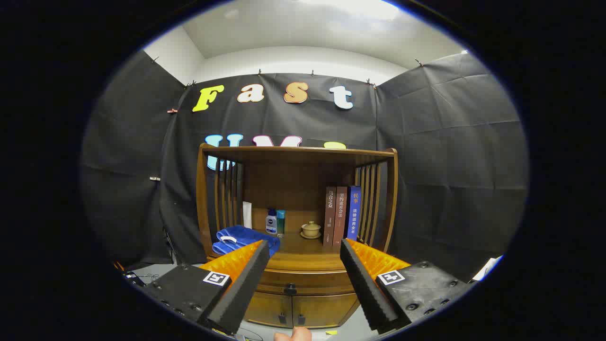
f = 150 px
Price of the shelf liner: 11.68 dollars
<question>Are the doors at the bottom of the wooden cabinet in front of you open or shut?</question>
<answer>Shut.</answer>
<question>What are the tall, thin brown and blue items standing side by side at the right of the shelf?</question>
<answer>They look like books standing with their spines facing out.</answer>
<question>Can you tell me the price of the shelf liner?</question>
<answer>The shelf liner costs 11.68 dollars.</answer>
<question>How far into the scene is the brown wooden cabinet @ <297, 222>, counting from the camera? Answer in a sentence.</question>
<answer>In this image, the depth of the brown wooden cabinet @ <297, 222> is roughly 0.685 m.</answer>
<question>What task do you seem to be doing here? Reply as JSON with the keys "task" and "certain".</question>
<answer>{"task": "possibly handling or arranging items on a wooden cabinet", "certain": false}</answer>
